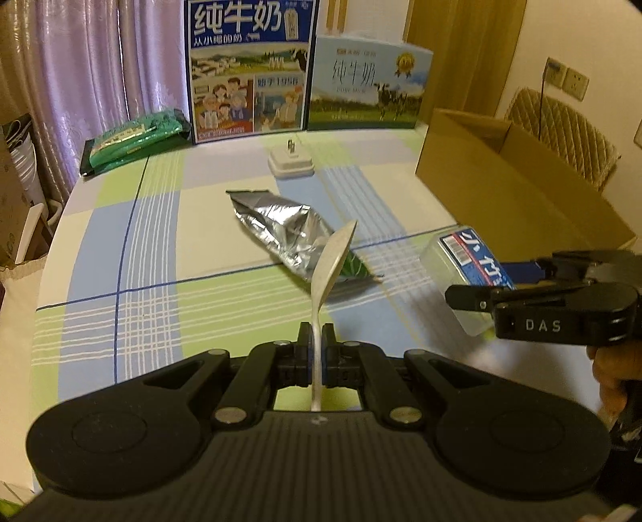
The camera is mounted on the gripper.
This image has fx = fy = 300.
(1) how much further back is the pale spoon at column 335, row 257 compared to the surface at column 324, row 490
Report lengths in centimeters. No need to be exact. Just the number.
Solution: 12
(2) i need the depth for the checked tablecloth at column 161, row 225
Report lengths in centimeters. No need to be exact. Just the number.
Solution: 35
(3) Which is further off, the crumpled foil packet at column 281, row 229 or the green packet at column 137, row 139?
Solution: green packet
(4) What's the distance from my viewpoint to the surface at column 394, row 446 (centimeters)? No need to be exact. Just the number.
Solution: 5
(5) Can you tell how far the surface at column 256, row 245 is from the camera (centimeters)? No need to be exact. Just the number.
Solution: 35
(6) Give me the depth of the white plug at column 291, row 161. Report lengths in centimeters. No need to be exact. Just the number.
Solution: 43
